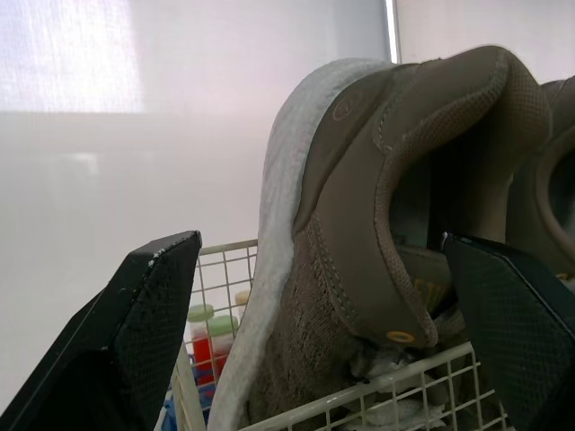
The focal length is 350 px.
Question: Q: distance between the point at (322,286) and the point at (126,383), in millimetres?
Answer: 54

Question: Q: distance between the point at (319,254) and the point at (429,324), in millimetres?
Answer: 34

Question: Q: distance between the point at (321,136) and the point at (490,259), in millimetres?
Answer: 71

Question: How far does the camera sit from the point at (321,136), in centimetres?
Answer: 12.8

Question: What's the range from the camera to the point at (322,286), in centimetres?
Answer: 9.9

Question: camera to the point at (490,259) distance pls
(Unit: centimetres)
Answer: 7.8

